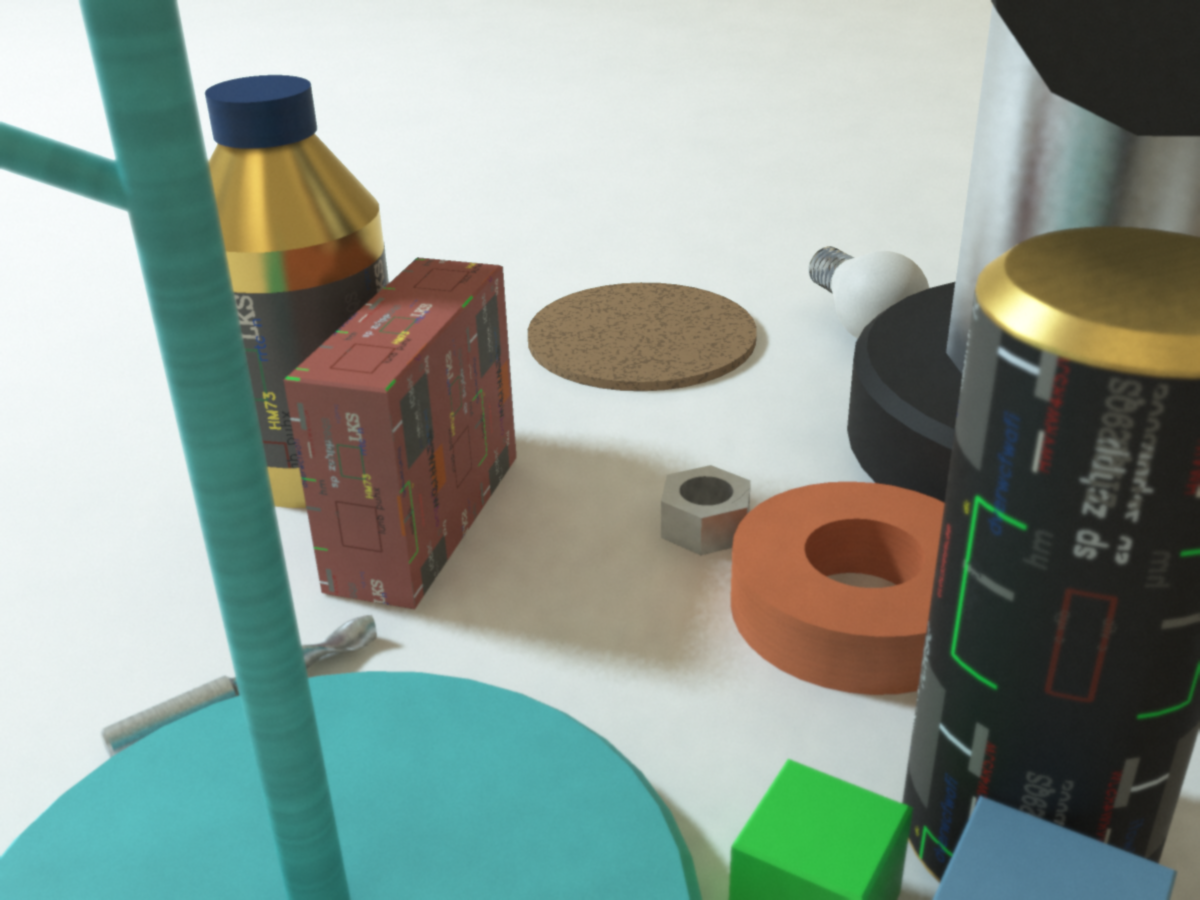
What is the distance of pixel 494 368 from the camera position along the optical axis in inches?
15.13

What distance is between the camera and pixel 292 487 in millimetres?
390

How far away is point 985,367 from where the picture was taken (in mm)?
207

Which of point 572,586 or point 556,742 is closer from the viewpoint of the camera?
point 556,742

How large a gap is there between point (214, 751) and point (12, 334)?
299 millimetres

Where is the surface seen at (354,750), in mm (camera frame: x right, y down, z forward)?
(-56, 69, 282)

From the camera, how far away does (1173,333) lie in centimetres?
18.5

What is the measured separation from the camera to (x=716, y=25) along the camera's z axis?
965mm

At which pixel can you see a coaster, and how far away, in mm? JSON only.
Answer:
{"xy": [642, 336], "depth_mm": 486}

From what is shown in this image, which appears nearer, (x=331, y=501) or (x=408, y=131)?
(x=331, y=501)

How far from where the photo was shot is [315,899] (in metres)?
0.233

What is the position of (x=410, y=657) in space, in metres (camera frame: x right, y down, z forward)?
(-0.051, 0.055, 0.331)

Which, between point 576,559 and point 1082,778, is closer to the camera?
point 1082,778

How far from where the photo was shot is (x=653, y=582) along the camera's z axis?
1.170ft

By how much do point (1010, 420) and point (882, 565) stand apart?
155 millimetres

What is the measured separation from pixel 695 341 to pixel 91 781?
10.99 inches

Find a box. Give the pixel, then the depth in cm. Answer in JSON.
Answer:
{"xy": [404, 429], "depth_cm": 32.5}

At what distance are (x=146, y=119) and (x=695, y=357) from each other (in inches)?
12.84

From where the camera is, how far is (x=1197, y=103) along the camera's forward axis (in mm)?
295
